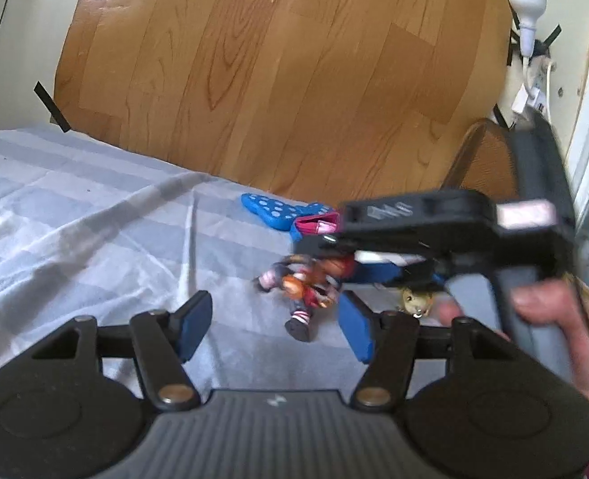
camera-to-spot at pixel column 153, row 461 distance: 4.2 centimeters.
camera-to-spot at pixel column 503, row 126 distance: 55.5 centimeters.
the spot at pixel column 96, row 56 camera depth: 38.6 centimeters.
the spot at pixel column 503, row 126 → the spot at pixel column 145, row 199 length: 65.4 centimeters.
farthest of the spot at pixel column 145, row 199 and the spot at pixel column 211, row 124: The spot at pixel column 211, row 124.
